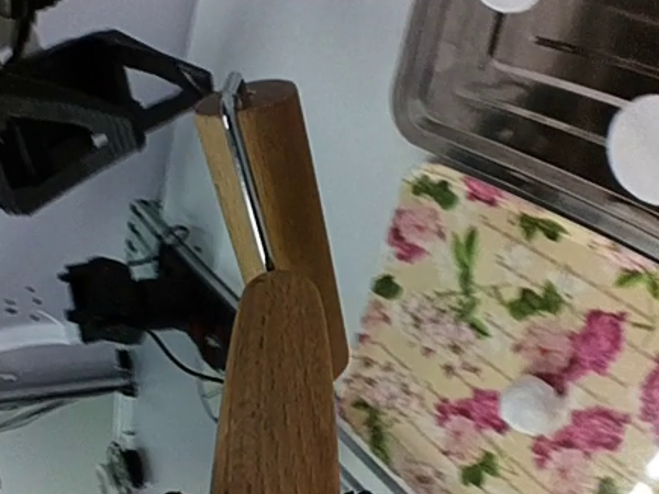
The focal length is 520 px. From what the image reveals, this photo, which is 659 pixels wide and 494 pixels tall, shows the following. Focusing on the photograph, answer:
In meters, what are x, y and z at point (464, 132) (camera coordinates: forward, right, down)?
(0.322, 0.087, -0.072)

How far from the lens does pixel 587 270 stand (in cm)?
26.2

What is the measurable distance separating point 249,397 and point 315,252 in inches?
2.46

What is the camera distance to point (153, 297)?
56.4 centimetres

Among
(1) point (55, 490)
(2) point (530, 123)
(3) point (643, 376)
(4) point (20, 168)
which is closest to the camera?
(4) point (20, 168)

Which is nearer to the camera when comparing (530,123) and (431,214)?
(530,123)

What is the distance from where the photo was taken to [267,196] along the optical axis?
14.2 cm

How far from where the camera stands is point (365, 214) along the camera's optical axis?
0.396m

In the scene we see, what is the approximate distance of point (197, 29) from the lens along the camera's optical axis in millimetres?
616

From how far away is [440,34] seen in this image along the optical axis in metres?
0.331

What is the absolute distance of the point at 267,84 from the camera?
0.147 m

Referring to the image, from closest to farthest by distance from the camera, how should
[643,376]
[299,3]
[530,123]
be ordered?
[643,376], [530,123], [299,3]

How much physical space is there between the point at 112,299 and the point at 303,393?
1.537 ft

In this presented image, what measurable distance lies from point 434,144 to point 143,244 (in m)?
0.517

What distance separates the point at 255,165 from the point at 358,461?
32.5 centimetres

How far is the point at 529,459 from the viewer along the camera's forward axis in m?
0.285

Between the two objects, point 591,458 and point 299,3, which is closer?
point 591,458

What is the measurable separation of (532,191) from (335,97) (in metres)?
0.194

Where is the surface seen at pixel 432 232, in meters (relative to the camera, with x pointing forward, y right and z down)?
(0.346, 0.069, -0.010)

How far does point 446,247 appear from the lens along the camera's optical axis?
33.8 cm

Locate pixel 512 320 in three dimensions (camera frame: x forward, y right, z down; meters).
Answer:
(0.298, 0.110, 0.043)

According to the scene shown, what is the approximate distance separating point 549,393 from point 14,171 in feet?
0.970
